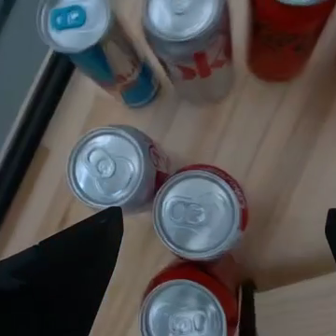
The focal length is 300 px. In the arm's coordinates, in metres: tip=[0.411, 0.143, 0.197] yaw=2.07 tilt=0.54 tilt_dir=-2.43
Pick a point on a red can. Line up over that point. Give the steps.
Red can: at (200, 214)
Where the gripper would land: (232, 224)
Error right in the picture ≈ -0.019 m
Error up in the picture ≈ 0.006 m
Picture right, in the arm's axes = (cos(yaw), sin(yaw)) = (cos(2.07), sin(2.07)) = (-0.479, 0.878)
Picture up, in the arm's axes = (-sin(yaw), cos(yaw)) = (-0.878, -0.479)
Move = error right · picture right + error up · picture up = -0.019 · (-0.479, 0.878) + 0.006 · (-0.878, -0.479) = (0.004, -0.020) m
Goal = tip + move = (0.411, 0.143) + (0.004, -0.020) = (0.415, 0.123) m
Distance to move = √(0.004² + (-0.020)²) = 0.02040 m
Lined up before moving (within 0.02 m)? 0.02040 ≥ 0.02, so no
